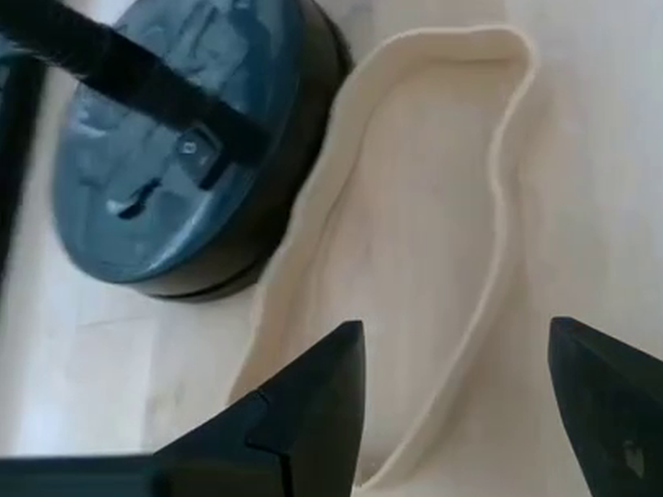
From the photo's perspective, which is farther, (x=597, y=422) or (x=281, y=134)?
(x=281, y=134)

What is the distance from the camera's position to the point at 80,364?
0.231m

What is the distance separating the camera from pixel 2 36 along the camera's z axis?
18.9cm

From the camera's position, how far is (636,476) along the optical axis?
2.72 inches

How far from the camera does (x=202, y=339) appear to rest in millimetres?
194

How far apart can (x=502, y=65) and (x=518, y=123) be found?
0.023 metres

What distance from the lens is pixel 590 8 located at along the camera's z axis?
139mm

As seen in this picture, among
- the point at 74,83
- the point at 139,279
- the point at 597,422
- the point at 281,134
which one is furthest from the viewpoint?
the point at 74,83

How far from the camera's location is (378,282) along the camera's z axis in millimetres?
157

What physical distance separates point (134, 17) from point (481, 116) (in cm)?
14.6

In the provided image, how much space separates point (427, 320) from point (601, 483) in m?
0.070

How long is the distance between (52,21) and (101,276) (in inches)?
3.48

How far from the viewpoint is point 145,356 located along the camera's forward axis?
0.687 feet

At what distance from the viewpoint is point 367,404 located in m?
0.149

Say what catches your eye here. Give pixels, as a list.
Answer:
- tan rubber band [417,222]

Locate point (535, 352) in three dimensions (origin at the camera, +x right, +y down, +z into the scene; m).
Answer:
(0.051, 0.026, 0.126)

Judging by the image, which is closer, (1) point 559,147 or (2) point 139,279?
(1) point 559,147

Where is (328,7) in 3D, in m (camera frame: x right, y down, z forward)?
(-0.001, -0.092, 0.201)
